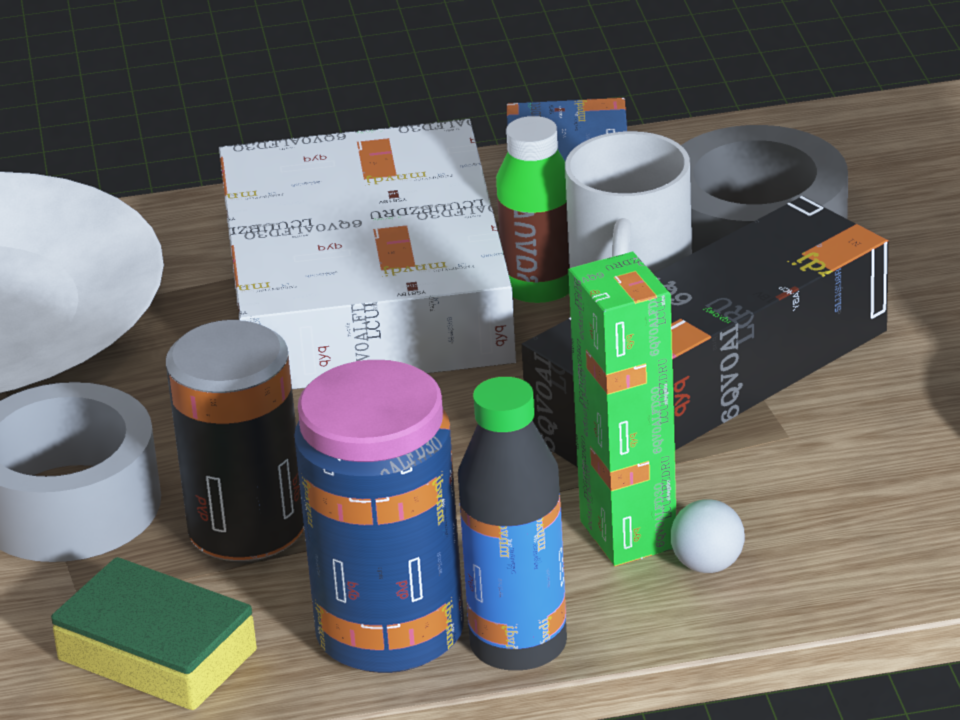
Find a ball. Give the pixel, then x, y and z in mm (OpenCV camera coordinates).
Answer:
(707, 536), at (122, 94, 1790)

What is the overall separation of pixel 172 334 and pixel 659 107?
200.0cm

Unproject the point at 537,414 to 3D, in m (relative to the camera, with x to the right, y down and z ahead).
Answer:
(0.033, 0.031, 1.909)

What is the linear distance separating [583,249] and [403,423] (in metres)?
0.326

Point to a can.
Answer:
[236,440]

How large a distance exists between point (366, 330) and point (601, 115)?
0.285 m

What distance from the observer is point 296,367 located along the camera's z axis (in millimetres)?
1971

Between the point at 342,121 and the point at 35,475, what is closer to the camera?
the point at 35,475

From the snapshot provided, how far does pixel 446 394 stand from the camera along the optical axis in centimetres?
196.7

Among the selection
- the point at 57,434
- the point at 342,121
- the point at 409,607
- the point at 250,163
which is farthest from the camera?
the point at 342,121

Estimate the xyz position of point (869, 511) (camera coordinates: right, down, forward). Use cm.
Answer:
(21.5, 8.4, 185.3)

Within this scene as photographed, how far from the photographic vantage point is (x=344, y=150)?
209.7 centimetres

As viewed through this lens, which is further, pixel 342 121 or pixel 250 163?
pixel 342 121

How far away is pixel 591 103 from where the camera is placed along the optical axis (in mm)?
2177

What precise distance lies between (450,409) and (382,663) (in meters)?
0.245

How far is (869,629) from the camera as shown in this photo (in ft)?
5.802

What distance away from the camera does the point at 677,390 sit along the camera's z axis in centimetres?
188.6

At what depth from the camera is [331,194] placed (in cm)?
205.5

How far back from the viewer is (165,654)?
1.734 metres
